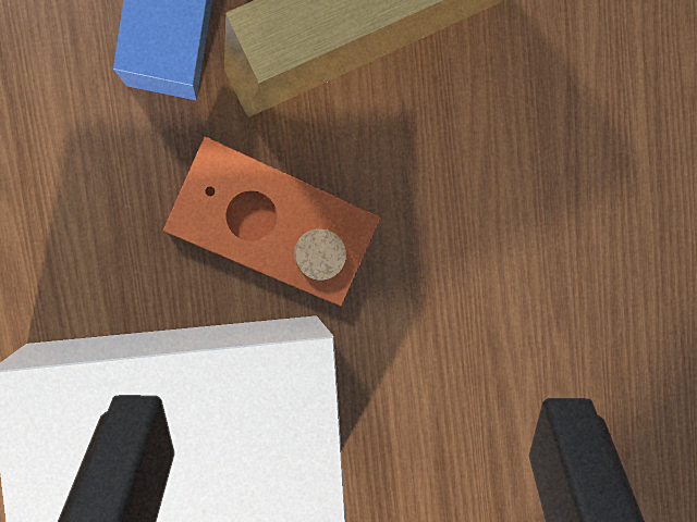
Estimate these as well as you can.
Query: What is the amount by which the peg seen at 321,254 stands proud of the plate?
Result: Approximately 0.01 m
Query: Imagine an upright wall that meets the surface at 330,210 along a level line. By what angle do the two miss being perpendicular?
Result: Approximately 0°
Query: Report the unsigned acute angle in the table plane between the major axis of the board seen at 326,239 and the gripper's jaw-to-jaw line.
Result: Approximately 24°
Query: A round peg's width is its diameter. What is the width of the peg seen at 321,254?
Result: Approximately 0.03 m
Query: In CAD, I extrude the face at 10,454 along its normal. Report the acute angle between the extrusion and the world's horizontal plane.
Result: Approximately 90°
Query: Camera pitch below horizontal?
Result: Approximately 78°
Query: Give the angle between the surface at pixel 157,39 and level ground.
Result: Approximately 0°
